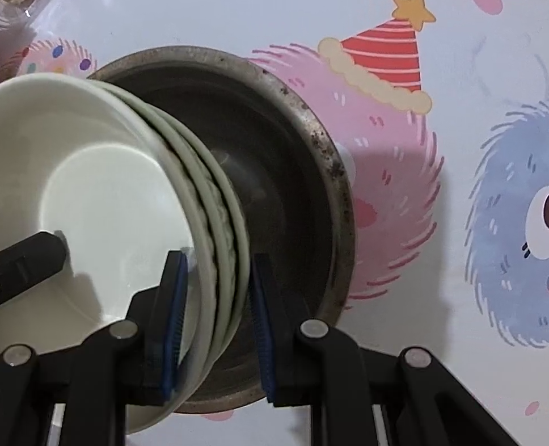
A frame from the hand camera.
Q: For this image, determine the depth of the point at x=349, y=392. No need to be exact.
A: The point at x=349, y=392 sits about 0.06 meters away.
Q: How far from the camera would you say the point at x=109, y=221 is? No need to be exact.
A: 0.13 meters from the camera.
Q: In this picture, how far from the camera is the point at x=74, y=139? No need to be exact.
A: The camera is 0.11 meters from the point at x=74, y=139.
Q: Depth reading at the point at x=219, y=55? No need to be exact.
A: Close to 0.14 meters.
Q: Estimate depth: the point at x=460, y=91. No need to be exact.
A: It's about 0.18 meters away.
